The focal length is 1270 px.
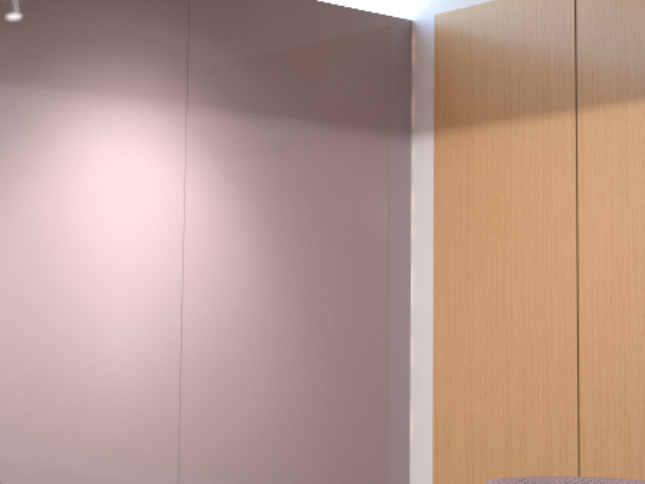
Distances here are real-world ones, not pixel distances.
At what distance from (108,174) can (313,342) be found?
152cm

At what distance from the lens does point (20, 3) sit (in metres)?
6.02

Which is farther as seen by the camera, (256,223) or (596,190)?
(256,223)

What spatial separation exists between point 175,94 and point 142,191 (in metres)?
0.54

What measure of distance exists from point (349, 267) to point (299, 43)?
50.5 inches

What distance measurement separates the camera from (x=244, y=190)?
6775 mm

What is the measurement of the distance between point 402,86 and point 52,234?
94.3 inches

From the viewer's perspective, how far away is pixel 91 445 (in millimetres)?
6186

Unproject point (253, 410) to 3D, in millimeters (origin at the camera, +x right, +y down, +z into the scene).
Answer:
(-353, 874, 6767)

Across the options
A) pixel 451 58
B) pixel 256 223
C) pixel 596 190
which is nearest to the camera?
pixel 596 190

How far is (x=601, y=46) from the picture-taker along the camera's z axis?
21.0 ft

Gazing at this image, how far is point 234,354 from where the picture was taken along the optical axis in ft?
22.0

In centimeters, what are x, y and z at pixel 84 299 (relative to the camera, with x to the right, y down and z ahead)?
(-112, 27, 618)

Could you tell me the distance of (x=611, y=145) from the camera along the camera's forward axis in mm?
6339

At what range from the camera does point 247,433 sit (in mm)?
6741

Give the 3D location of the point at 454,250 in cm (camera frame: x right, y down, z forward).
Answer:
(75, 5, 720)

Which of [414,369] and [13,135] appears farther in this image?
[414,369]

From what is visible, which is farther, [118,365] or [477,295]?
[477,295]

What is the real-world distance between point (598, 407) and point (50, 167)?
115 inches

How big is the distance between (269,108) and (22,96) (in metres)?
1.40

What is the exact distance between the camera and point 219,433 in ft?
21.8

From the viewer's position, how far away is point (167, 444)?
6.44 m

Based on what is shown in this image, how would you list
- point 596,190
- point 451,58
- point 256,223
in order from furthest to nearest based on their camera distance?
point 451,58, point 256,223, point 596,190
